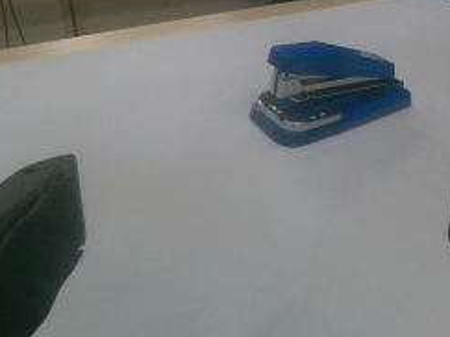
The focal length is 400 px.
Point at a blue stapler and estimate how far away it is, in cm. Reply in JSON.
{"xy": [336, 89], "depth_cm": 30.1}
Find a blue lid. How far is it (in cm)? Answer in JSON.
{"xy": [300, 58], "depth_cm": 26.9}
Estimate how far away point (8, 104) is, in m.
0.320
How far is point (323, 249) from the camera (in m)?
0.210
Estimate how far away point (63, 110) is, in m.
0.315
